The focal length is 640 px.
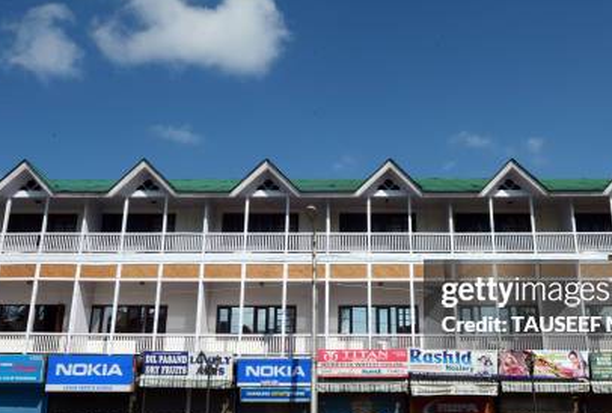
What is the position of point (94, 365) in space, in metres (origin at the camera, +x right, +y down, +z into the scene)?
(-7.73, 5.83, 23.79)

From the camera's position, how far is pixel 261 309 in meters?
26.7

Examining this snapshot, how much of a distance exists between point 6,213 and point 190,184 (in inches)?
301

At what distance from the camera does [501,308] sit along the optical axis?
2528cm

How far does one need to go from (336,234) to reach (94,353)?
34.1 ft

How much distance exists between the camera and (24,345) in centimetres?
2519

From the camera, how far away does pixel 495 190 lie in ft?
87.2

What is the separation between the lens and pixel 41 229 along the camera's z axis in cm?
2864

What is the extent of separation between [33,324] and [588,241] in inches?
917

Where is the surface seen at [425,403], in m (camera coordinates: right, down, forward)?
(4.41, 7.22, 23.18)

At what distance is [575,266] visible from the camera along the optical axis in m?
25.0

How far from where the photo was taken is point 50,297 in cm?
2762

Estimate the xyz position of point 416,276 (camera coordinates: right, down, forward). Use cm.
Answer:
(447, 282, 2539)

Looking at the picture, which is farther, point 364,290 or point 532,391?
point 364,290

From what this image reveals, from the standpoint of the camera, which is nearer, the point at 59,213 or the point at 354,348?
the point at 354,348

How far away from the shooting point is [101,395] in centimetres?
2426

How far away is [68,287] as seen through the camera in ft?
90.3

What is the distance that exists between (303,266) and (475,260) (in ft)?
22.8

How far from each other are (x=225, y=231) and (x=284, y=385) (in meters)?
8.02

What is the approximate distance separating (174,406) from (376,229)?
36.1 feet

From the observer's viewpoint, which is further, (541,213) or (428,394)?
(541,213)
